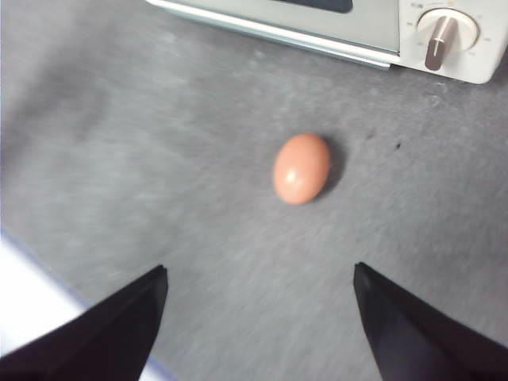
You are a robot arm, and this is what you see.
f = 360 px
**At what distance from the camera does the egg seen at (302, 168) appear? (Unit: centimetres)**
27.8 cm

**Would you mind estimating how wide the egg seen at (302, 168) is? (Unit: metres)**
0.045 m

